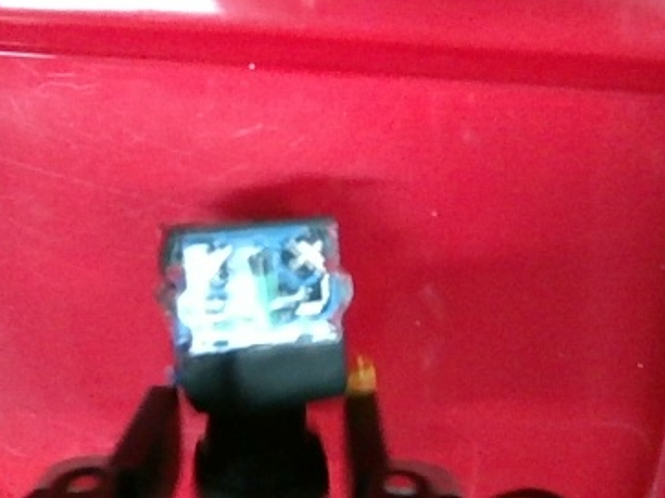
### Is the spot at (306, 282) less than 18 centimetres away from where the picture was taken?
yes

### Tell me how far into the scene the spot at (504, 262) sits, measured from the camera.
roughly 17.3 centimetres

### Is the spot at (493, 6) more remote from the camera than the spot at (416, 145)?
no

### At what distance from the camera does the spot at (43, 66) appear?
roughly 16.3 centimetres

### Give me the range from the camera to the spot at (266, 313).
roughly 14.5 centimetres

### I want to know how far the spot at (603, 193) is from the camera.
roughly 16.4 centimetres

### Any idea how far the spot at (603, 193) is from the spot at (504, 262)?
roughly 2.8 centimetres

